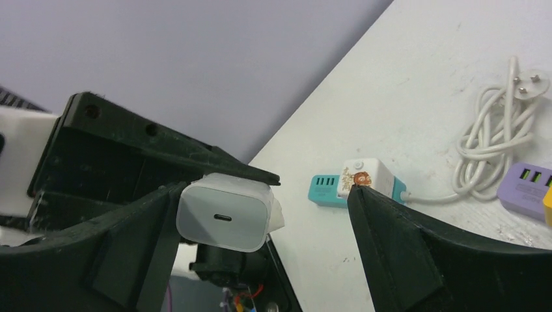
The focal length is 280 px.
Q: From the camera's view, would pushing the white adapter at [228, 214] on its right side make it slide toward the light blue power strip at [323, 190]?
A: No
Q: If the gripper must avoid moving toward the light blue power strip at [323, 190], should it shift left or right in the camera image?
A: Left
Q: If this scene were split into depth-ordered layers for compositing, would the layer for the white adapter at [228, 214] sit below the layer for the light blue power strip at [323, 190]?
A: No
